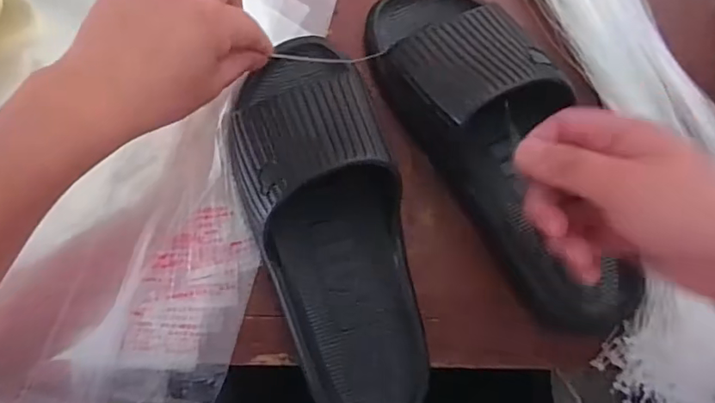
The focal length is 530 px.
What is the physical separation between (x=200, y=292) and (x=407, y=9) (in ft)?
0.868

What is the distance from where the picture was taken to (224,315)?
36.8 centimetres

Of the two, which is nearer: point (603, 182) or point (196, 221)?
point (603, 182)

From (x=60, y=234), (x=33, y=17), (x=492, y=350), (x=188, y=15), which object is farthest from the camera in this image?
(x=33, y=17)

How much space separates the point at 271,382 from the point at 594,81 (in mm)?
372

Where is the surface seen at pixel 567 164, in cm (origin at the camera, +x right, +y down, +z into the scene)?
(11.2, -2.0, 29.9)

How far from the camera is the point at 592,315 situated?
0.387 meters

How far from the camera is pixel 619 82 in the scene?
41.2 cm

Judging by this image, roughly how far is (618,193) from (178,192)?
11.04 inches

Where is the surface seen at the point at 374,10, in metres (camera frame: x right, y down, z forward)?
(0.012, -0.148, 0.419)

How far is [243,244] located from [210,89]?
4.56 inches

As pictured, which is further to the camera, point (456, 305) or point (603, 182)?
point (456, 305)

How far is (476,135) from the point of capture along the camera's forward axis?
1.300ft

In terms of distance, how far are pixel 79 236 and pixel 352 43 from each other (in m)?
0.251

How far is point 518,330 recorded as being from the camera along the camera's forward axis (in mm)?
392

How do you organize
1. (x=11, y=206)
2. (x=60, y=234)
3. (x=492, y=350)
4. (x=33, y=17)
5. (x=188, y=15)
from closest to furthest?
(x=11, y=206) < (x=188, y=15) < (x=60, y=234) < (x=492, y=350) < (x=33, y=17)

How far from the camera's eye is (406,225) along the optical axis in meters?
0.402

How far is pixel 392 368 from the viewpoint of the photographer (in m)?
0.355

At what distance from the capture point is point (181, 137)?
1.269ft

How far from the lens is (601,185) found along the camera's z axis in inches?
11.45

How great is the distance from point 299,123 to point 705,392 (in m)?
0.315

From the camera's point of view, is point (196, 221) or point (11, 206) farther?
point (196, 221)

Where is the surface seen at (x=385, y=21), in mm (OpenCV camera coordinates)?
(20, -138, 414)
